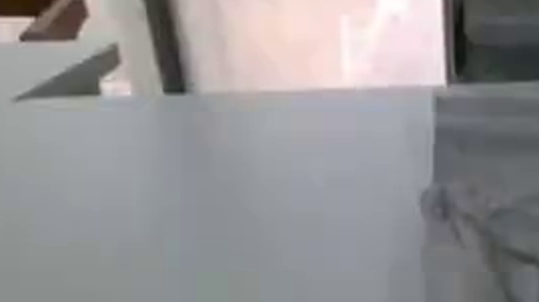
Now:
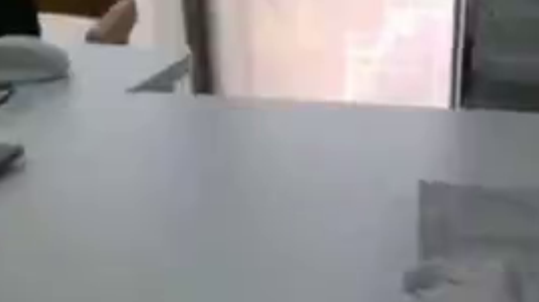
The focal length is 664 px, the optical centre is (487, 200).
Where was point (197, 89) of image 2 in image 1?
[166, 86]
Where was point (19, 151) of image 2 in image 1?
out of view
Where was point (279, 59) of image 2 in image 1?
[256, 45]
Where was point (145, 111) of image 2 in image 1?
[31, 124]
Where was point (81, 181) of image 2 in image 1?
out of view
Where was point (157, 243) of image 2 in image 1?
out of view
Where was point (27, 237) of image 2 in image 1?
out of view
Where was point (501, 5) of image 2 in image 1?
out of view
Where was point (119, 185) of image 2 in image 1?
out of view
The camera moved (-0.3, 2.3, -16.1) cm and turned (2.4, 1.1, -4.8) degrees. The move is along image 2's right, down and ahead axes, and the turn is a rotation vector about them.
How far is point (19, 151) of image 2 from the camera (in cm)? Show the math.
Match in image 1: out of view, so can't triangulate
Depth by eye ≈ 47.9 cm
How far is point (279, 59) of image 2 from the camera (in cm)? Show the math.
Match in image 1: (256, 45)
Lens distortion: small
Without the rotation = (256, 45) rotated by (-2.4, -1.1, 4.8) degrees = (257, 54)
Parallax in x = 257 - 279 = -22 px
Pixels from centre = 257 - 487 = -230 px
Depth = (focal length · move right - pixels from centre · move ahead) / parallax = (664 · (-0.3) - (-230) · (-16.1)) / (-22) = (-199.2 - 3703) / (-22) = -3902.2 / (-22) = 177.4 cm
